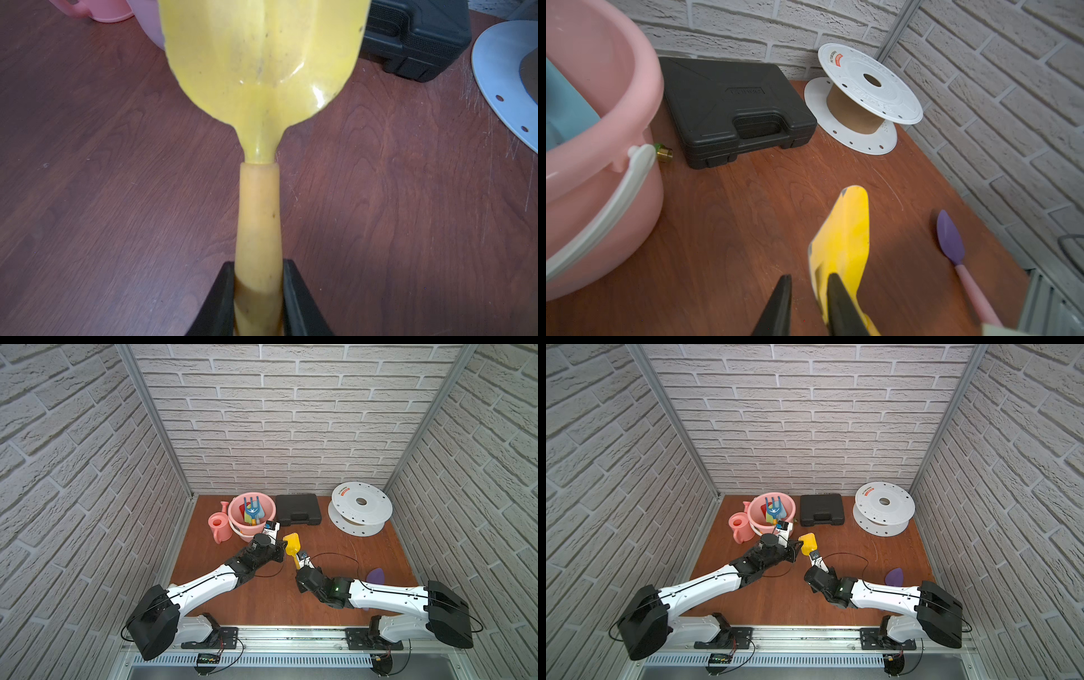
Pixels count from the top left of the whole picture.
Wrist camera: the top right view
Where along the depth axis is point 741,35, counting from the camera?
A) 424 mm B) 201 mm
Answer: A
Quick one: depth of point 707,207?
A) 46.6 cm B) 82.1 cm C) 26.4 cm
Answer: C
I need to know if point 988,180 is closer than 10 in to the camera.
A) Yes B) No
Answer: B
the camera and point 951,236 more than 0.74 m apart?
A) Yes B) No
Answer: B
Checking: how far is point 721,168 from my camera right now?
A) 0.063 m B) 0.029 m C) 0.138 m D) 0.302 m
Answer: D
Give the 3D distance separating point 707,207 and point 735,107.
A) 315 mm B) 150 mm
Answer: B
